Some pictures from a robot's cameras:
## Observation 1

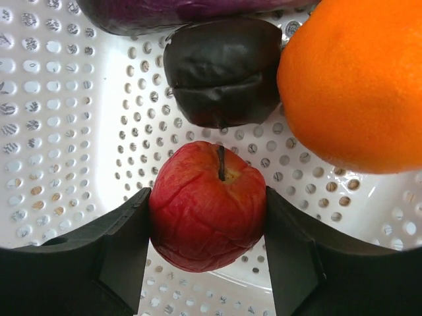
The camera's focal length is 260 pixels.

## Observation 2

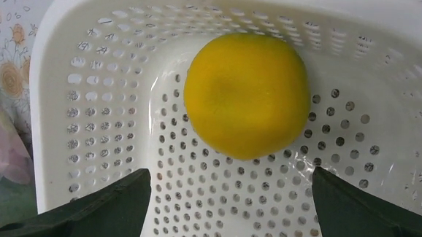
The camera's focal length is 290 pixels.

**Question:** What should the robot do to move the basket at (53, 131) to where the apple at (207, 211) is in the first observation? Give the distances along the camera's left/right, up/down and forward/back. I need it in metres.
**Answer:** right by 0.101 m; down by 0.040 m; back by 0.056 m

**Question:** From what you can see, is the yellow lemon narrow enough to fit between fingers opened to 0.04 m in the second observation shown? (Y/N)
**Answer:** N

